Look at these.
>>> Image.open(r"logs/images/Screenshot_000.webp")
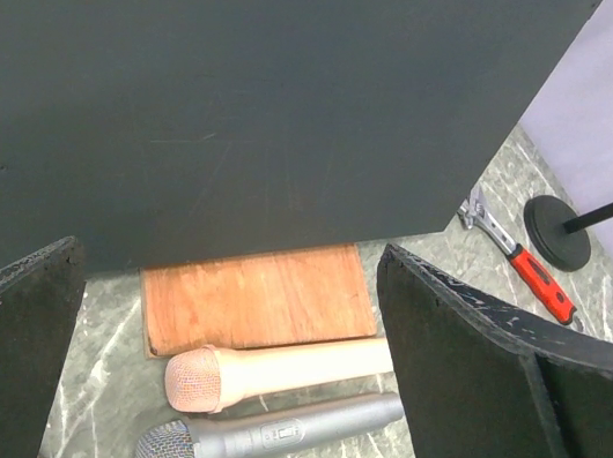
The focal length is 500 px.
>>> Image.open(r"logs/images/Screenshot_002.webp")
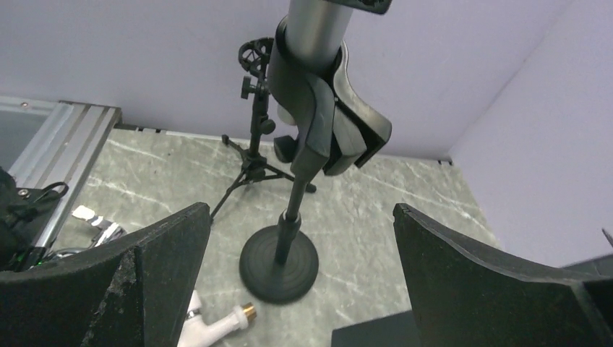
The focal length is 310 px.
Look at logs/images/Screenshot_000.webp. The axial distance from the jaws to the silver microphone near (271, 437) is 1.1 cm.
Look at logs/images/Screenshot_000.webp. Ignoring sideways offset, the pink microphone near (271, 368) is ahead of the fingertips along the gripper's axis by 5.9 cm.
